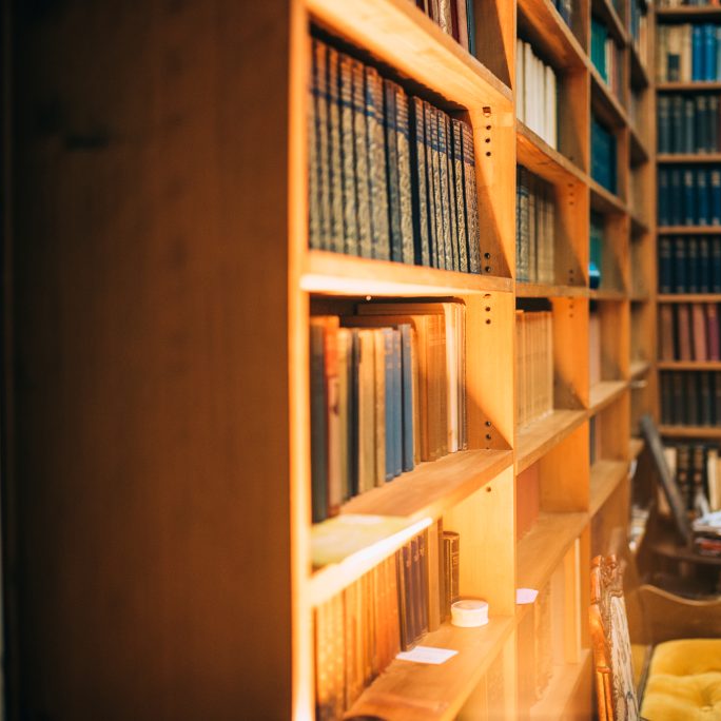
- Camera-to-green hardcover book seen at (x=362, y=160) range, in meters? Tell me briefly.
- I'd estimate 1.87 metres.
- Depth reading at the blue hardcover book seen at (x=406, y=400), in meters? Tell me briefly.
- 2.01 metres or so.
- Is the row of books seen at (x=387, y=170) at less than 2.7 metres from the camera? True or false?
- True
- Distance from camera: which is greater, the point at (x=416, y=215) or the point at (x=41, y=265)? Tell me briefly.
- The point at (x=416, y=215) sits farther back.
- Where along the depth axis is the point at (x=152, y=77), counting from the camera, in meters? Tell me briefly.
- I'd estimate 1.70 metres.
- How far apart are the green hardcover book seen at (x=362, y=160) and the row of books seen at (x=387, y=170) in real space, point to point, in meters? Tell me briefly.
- ~0.08 metres
